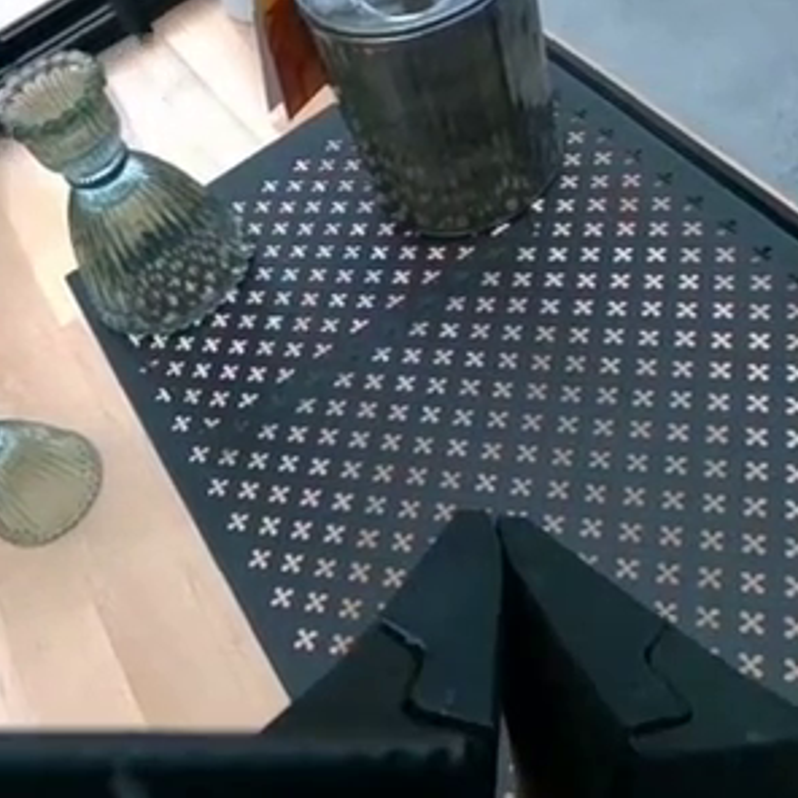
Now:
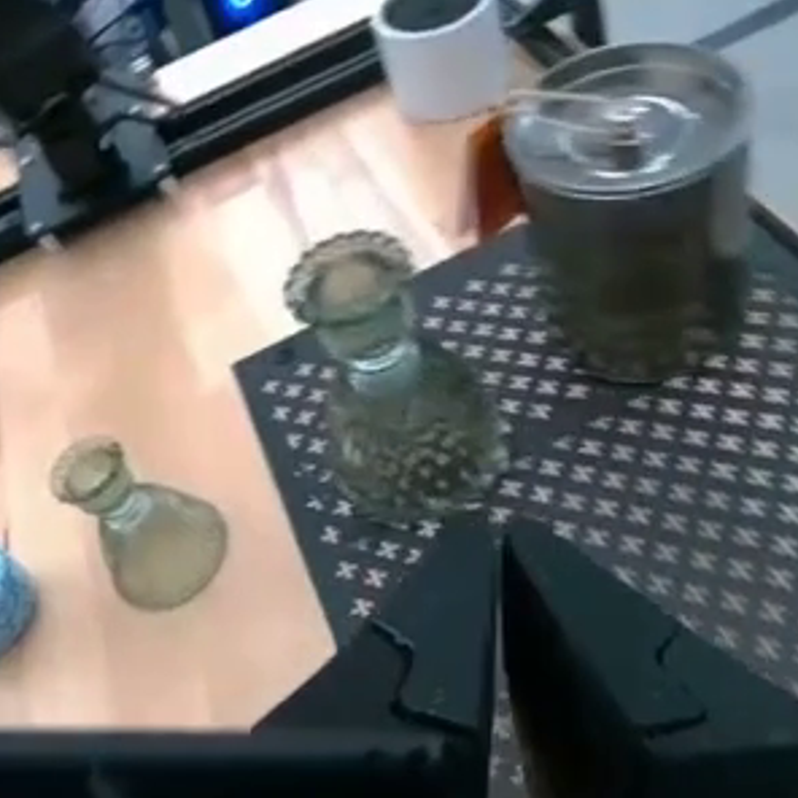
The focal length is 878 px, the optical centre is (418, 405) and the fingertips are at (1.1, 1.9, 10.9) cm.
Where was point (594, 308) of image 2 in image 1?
[407, 164]
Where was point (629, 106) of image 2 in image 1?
out of view
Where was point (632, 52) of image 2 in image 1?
out of view
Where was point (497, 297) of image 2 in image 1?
[323, 174]
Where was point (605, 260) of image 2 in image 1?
[408, 110]
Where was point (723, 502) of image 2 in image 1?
[580, 364]
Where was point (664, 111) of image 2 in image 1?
out of view
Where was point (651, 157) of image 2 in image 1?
out of view
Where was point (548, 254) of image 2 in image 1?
[357, 115]
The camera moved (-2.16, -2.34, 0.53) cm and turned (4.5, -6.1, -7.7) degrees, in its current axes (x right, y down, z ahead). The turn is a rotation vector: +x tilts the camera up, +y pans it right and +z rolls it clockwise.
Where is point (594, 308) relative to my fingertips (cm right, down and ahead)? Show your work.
Match in image 1: (407, 164)
Lens distortion: small
With the camera's turn undone = (407, 164) rotated by (-4.5, 6.1, 7.7) degrees = (527, 242)
Parallax in x = 527 - 594 = -67 px
Pixels from centre = 527 - 418 = 109 px
Depth = (focal length × move right - pixels from centre × move ahead) / parallax = (878 × (-2.16) - 109 × 0.53) / (-67) = (-1896.48 - 57.77) / (-67) = -1954.25 / (-67) = 29.2 cm
Right of the camera = (x - centre x) × depth / focal length = (594 - 418) × 29.2 / 878 = 5.9 cm
Down from the camera = (y - centre y) × depth / focal length = (308 - 405) × 29.2 / 878 = -3.2 cm
Offset = (right, down, depth) - fingertips = (5.9, -3.2, 29.2) - (1.1, 1.9, 10.9) = (4.8, -5.1, 18.3) cm
If I closed now, would that point be between the fingertips? no
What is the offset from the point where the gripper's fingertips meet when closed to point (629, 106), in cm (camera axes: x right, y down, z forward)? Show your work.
Match in image 1: out of view, so can't triangulate
Depth by eye ≈ 27.6 cm
Right of the camera = (x - centre x) × depth / focal length = (629 - 418) × 27.6 / 878 = 6.6 cm
Down from the camera = (y - centre y) × depth / focal length = (106 - 405) × 27.6 / 878 = -9.4 cm
Offset = (right, down, depth) - fingertips = (6.6, -9.4, 27.6) - (1.1, 1.9, 10.9) = (5.5, -11.3, 16.7) cm
If I closed now, would that point be between the fingertips? no
